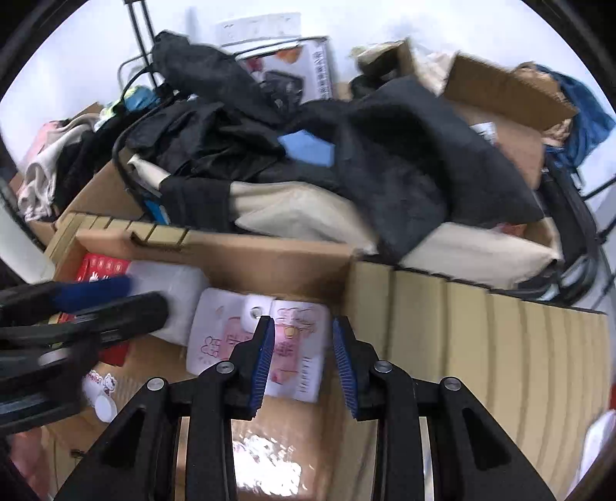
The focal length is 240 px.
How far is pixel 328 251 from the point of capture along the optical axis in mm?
145

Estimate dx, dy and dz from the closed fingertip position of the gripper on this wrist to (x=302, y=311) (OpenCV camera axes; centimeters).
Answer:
(-0.2, 0.1, 4.3)

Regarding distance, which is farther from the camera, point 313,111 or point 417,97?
point 313,111

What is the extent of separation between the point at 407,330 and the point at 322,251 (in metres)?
0.108

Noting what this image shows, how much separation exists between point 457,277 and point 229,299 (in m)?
0.222

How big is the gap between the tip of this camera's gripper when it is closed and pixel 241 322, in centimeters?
6.4

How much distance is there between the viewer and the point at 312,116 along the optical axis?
15.04 inches

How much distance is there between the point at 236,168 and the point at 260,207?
96mm

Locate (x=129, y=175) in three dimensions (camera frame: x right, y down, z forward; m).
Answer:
(-0.348, -0.169, 0.354)

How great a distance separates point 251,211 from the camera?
0.279 meters

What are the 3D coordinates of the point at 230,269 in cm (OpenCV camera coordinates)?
(-5.5, 0.6, 16.9)

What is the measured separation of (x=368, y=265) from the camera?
8.55 inches

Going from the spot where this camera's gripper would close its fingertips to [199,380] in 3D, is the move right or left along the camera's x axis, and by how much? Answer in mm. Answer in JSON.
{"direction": "left", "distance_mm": 36}

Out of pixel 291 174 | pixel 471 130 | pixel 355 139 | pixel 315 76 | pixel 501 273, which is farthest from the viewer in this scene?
pixel 315 76

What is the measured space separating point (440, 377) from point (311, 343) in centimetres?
11.6

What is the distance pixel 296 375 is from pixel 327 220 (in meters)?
0.154

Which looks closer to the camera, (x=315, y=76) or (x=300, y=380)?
(x=300, y=380)

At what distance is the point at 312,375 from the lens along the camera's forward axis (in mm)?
150

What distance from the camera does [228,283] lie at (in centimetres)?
18.5

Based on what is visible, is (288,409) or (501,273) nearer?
(288,409)

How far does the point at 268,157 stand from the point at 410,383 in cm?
36.0

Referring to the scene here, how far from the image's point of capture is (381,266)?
8.50 inches

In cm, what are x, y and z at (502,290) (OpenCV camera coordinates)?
(22.1, 3.2, 19.3)

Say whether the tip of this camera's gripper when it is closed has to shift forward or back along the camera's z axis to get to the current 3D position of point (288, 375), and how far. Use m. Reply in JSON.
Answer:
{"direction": "forward", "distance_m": 0.022}

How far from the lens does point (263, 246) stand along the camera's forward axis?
5.87 inches

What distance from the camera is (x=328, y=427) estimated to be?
5.56 inches

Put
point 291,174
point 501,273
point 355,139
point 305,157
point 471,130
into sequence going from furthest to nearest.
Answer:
point 305,157 → point 291,174 → point 501,273 → point 355,139 → point 471,130
